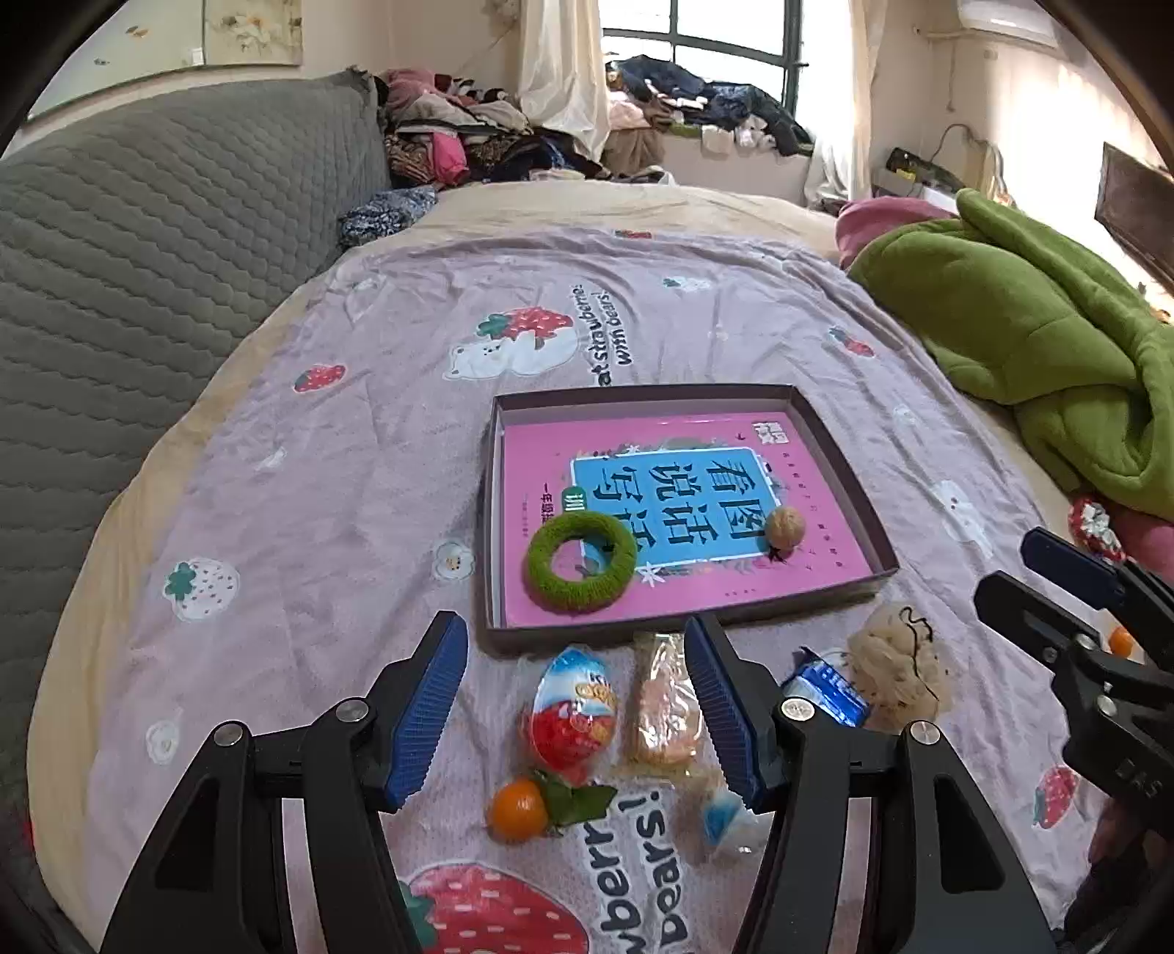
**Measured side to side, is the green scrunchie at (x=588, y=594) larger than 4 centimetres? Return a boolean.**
True

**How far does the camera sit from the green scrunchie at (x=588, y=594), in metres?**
0.286 metres.

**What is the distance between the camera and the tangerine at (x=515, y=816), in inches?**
7.5 inches.

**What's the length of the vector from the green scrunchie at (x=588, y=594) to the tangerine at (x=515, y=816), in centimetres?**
14.5 centimetres.

